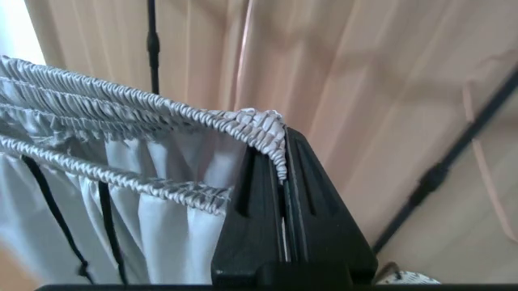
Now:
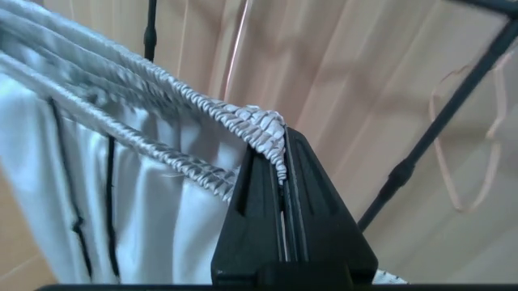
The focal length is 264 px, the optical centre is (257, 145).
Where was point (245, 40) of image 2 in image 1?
[253, 34]
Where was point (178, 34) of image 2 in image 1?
[183, 32]
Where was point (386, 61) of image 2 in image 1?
[411, 47]
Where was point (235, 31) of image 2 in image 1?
[241, 25]
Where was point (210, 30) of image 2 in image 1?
[216, 25]
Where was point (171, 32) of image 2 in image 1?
[175, 31]
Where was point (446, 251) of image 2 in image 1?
[483, 249]
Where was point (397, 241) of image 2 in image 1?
[427, 237]
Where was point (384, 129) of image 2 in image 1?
[410, 122]
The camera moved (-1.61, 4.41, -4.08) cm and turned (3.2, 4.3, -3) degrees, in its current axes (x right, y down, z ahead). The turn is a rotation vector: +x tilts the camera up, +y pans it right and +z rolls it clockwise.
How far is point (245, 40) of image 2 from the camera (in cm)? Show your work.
Same point in image 1: (253, 34)
Lens distortion: small
Corrected for the turn = (253, 34) rotated by (-3.2, -4.3, 3) degrees = (239, 50)
Disparity in y = 50 - 40 = 10 px
Pixels from centre = 50 - 145 = -95 px
Depth = (focal length × move down - pixels from centre × move ahead) / disparity = (264 × 4.41 - (-95) × (-4.08)) / 10 = (1164.24 - 387.6) / 10 = 776.64 / 10 = 77.7 cm
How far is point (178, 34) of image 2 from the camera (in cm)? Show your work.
Same point in image 1: (183, 32)
Lens distortion: small
Corrected for the turn = (183, 32) rotated by (-3.2, -4.3, 3) degrees = (169, 42)
Disparity in x = 169 - 178 = -9 px, too small to triangulate
Depth ≈ 84.3 cm
